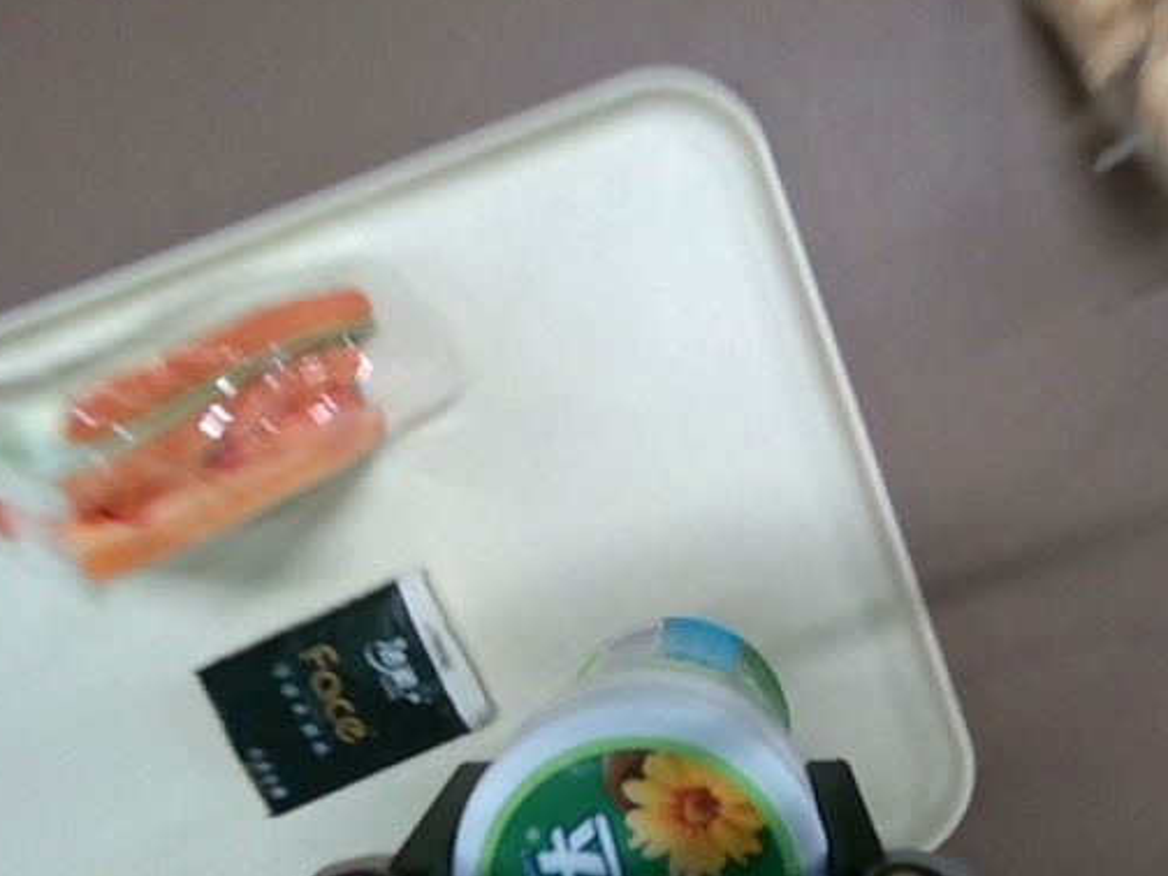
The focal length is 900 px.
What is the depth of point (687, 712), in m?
0.126
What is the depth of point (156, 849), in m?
0.311
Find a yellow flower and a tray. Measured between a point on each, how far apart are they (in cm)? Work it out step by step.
Yellow flower: pixel (694, 821), depth ~ 12.4 cm
Tray: pixel (652, 450), depth ~ 29.3 cm
Offset across the image ~ 6.1 cm
Depth offset = 29.3 - 12.4 = 16.9 cm
Distance = sqrt(offset across the image**2 + depth offset**2) = sqrt(6.1**2 + 16.9**2) = 18.0 cm
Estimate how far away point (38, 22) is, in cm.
28.7
